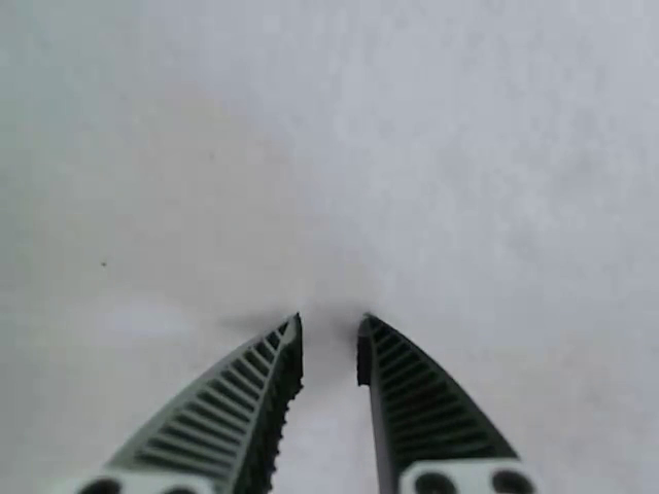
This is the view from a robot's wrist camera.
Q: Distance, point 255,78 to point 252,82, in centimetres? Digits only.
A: 0.1
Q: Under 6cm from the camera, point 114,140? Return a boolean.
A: False
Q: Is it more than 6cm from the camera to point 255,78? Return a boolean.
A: True
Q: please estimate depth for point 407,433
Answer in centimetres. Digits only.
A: 8.6
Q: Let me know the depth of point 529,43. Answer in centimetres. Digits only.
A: 10.7
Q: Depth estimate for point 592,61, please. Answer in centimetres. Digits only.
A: 10.8
